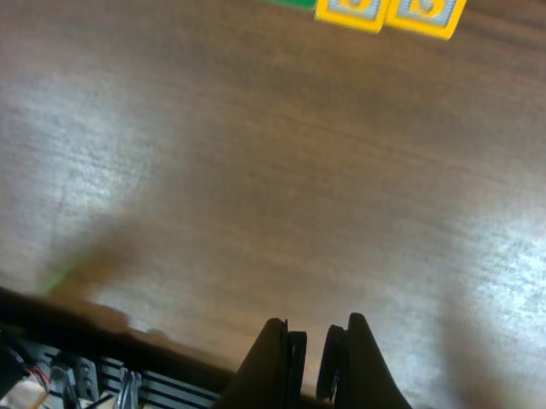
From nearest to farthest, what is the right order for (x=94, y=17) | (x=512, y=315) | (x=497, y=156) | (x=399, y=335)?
(x=497, y=156) < (x=94, y=17) < (x=512, y=315) < (x=399, y=335)

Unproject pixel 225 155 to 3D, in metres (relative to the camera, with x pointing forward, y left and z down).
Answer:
(0.243, 0.030, -0.032)

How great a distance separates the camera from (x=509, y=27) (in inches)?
6.74

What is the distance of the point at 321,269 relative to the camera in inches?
10.52

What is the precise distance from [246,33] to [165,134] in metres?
0.085

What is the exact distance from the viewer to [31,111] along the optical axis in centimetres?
26.5

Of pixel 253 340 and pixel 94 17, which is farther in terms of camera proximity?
pixel 253 340

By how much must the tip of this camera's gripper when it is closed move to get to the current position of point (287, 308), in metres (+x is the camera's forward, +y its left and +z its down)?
(0.199, -0.007, 0.048)

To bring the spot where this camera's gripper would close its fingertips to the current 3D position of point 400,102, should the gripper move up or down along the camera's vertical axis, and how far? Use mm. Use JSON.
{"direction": "up", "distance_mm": 91}

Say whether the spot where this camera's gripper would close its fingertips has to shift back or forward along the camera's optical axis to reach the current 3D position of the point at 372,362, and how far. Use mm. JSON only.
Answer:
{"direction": "back", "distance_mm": 27}

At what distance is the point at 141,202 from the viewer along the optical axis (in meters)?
0.279

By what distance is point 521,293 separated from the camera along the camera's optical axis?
0.235 m

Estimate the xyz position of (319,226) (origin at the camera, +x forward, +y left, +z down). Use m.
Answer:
(0.251, -0.032, 0.015)

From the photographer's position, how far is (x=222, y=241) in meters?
0.277

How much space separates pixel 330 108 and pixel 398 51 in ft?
0.153

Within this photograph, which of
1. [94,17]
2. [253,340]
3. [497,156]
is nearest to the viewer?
[497,156]

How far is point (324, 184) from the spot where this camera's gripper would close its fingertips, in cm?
15.0

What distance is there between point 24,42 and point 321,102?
0.635 feet

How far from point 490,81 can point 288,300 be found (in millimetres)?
201

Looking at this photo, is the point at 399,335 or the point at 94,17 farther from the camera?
the point at 399,335

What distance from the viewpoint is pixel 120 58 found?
23.0 centimetres

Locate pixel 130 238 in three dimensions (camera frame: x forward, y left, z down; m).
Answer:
(0.299, 0.113, 0.027)

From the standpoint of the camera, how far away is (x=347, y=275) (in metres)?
0.263

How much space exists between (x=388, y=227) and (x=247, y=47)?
0.461 feet

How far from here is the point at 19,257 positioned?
0.345 m

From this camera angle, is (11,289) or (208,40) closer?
(208,40)

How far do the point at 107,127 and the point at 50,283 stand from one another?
0.184 m
